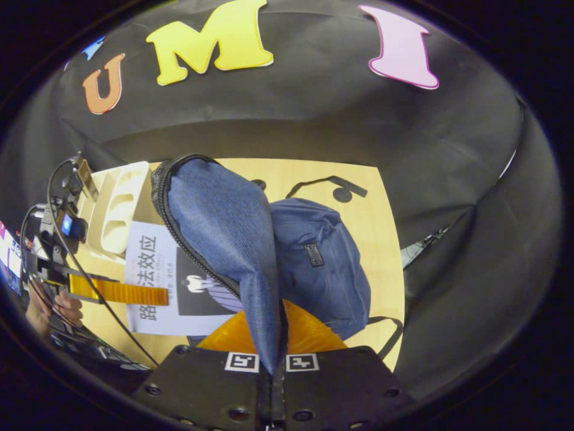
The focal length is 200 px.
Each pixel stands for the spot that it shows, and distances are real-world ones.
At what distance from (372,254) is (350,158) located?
1.136 feet

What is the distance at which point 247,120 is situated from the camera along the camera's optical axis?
47.9 centimetres

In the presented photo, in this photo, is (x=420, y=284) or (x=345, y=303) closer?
(x=345, y=303)

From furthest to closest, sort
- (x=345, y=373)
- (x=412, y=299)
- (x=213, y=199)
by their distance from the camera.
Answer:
(x=412, y=299) → (x=213, y=199) → (x=345, y=373)

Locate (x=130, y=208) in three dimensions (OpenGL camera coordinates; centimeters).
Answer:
(-35.7, 2.9, -35.0)

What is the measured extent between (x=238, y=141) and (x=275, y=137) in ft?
0.383

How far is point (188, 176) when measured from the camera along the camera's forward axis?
11.8 cm

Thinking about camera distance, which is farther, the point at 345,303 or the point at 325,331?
the point at 345,303

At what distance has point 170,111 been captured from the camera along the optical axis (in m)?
0.442

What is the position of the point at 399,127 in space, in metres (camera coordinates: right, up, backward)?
(0.313, 0.282, -0.430)

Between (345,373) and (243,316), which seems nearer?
(345,373)

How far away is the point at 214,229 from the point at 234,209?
21 millimetres

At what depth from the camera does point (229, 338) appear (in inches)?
3.16

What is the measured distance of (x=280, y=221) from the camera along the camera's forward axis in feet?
1.282

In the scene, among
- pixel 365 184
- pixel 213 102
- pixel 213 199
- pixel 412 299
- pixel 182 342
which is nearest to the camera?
pixel 213 199

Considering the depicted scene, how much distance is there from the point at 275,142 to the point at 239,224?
0.511 meters

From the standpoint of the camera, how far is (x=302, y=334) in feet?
0.289

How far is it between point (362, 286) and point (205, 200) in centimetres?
34.8

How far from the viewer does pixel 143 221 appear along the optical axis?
34.6cm

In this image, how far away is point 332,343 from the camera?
0.257 feet

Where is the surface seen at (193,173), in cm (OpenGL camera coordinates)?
(-6.3, 3.4, -12.2)

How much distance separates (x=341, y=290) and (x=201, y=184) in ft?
1.055

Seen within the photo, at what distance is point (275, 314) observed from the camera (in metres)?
0.092
